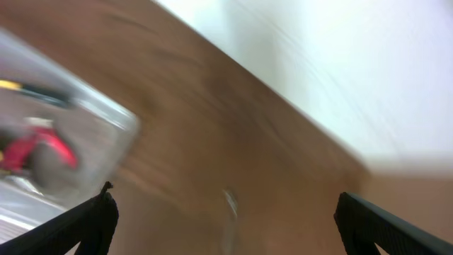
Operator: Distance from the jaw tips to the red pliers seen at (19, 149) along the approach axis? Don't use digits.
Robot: Nine inches.
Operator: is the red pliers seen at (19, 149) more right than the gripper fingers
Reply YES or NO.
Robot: NO.
